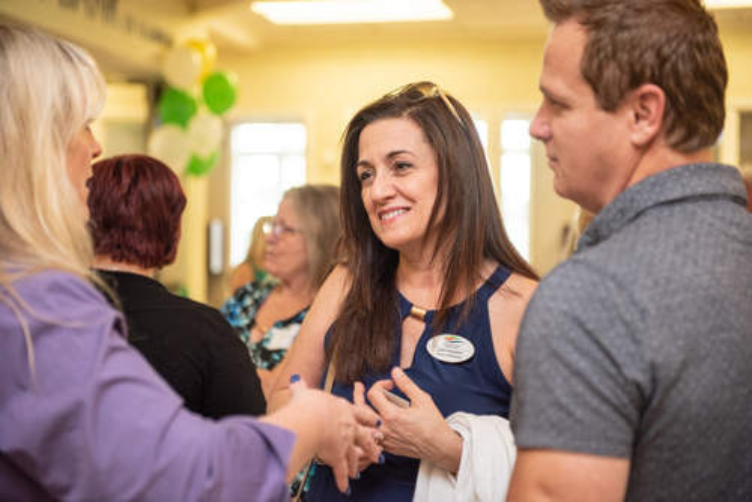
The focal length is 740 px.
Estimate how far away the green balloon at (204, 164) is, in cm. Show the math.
Edge pixels: (186, 173), (219, 150)
Real span ≈ 38.6 cm
Span in the image = √((219 − 186)² + (173 − 150)²) = 40 px
Distance = focal length × real span ÷ span in the image = 740 × 38.6 ÷ 40 = 714.1 cm
